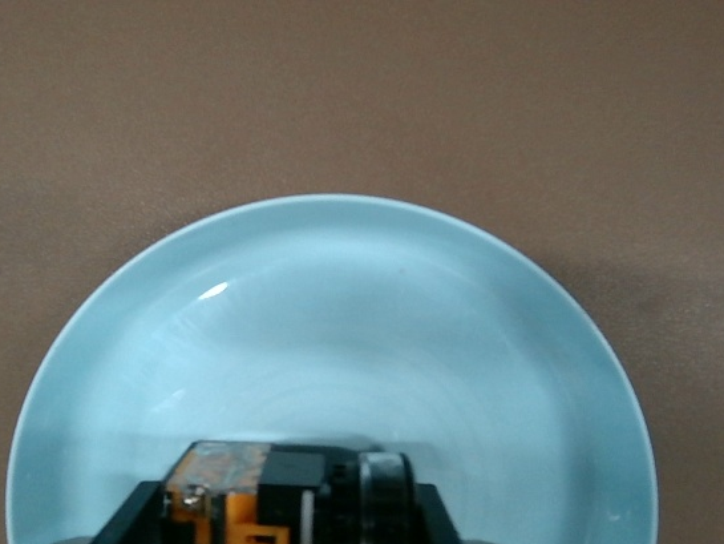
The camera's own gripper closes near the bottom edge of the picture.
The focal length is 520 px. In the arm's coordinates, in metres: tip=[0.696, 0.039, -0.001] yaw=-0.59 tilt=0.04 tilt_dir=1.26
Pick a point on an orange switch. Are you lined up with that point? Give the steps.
Orange switch: pixel (280, 520)
Spot straight below the gripper: (286, 519)
Gap right in the picture ≈ 0.002 m
Gap up in the picture ≈ 0.017 m
Picture right, in the arm's axes = (cos(yaw), sin(yaw)) = (cos(-0.59), sin(-0.59)) = (0.831, -0.556)
Picture up, in the arm's axes = (-sin(yaw), cos(yaw)) = (0.556, 0.831)
Move = gap right × picture right + gap up × picture up = 0.002 × (0.831, -0.556) + 0.017 × (0.556, 0.831) = (0.011, 0.013) m
Target = tip + move = (0.696, 0.039) + (0.011, 0.013) = (0.707, 0.052) m
Distance to move = √(0.011² + 0.013²) = 0.017 m
Lined up (within 0.02 m)? 0.017 < 0.02, so yes
